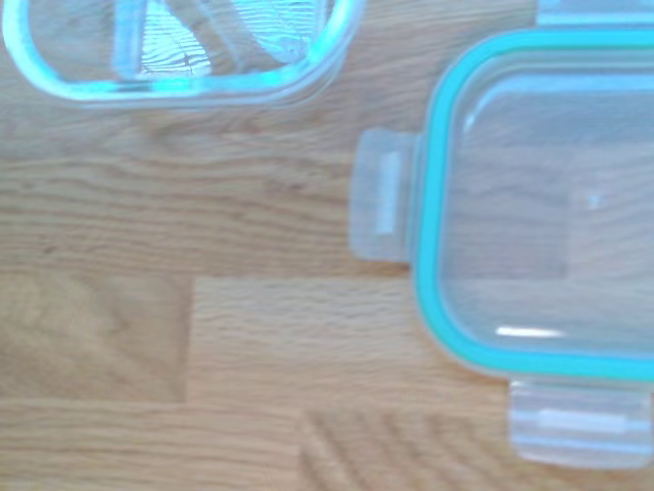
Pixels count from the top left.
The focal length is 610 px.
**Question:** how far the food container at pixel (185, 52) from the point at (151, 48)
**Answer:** About 0.016 meters, straight-line.

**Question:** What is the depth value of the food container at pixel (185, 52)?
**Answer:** Roughly 0.266 meters from the viewpoint.

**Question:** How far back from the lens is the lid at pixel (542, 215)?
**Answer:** 0.236 meters from the camera.

